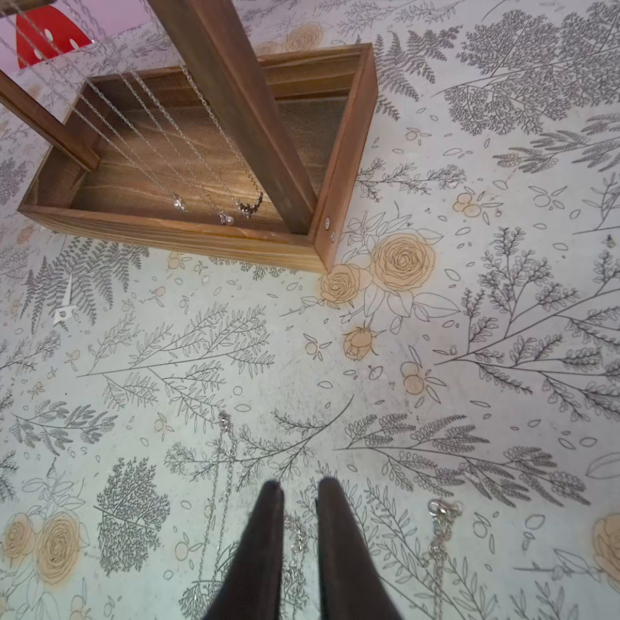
How far to the left or right of where the gripper is pointing is the tray located at x=172, y=235 in millimeters? -> left by 91
Robot, how far forward along the tool axis is the tray located at x=172, y=235 from your fingertips in millimeters? Number only. -> 176
Determine the vertical component, in the gripper camera image, of the tray located at x=172, y=235's offset from the gripper's pointing line. (Unit: millimeters) -> up by 21
